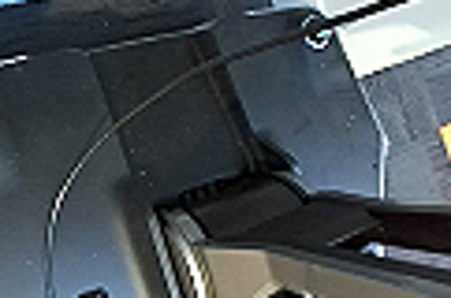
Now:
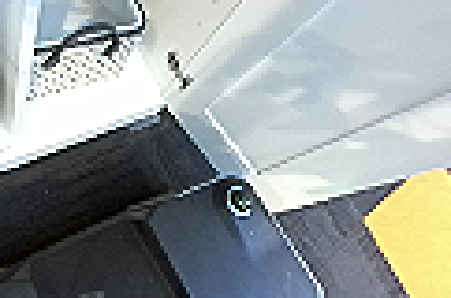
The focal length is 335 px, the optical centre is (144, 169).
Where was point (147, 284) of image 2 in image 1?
[200, 95]
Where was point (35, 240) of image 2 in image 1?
hidden
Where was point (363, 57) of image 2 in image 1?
out of view
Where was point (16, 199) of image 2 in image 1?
[75, 24]
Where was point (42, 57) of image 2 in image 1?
out of view
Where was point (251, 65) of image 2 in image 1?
out of view
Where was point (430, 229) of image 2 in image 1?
out of view
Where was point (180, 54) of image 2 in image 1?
out of view
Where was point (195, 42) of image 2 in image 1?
out of view
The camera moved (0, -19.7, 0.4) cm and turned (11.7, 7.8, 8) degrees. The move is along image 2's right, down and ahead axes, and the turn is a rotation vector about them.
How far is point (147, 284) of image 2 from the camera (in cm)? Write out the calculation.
In image 1: (200, 95)
Lens distortion: small
Corrected for the turn = (200, 95) rotated by (-11.7, -7.8, -8) degrees = (147, 161)
Disparity in y = 161 - 284 = -123 px
Pixels from centre = 161 - 169 = -8 px
Depth = (focal length * move down - pixels from centre * move ahead) / disparity = (335 * (-19.7) - (-8) * 0.4) / (-123) = (-6599.5 - (-3.2)) / (-123) = -6596.3 / (-123) = 53.6 cm
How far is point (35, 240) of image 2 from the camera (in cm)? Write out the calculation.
In image 1: hidden, so can't triangulate
Estimated depth ≈ 71.4 cm
